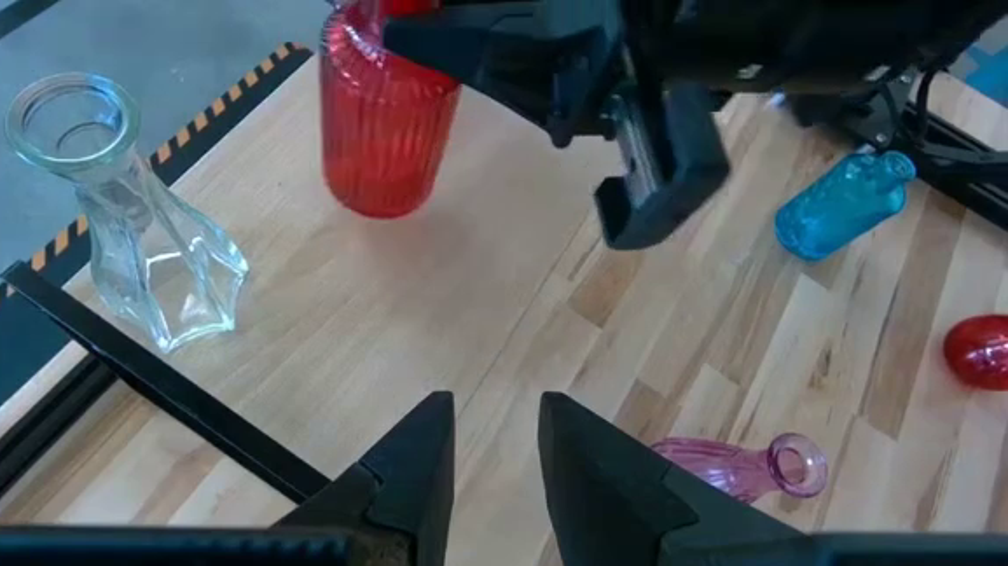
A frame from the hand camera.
**Question:** Seen from the camera, does reaching the pink vase seen at (785, 469) from its right put the hand between the red vase seen at (388, 98) and the pink vase seen at (785, 469)?
**Answer:** no

**Question:** If x were measured leftward from the right edge, which of the pink vase seen at (785, 469) and the image centre would have the higher x, the object or the centre?
**Answer:** the centre

**Question:** If a ripple spread out evenly in all directions from the camera, which object would it pass second, the blue vase seen at (858, 194) or the pink vase seen at (785, 469)?
**Answer:** the blue vase

**Question:** If the photo is rotated 90 degrees clockwise, which ends up farther left: the pink vase seen at (785, 469) or the blue vase seen at (858, 194)?
**Answer:** the pink vase

**Question:** Trimming the picture from its right side, which would disappear sooner: the red vase seen at (388, 98) or the blue vase seen at (858, 194)?
**Answer:** the blue vase

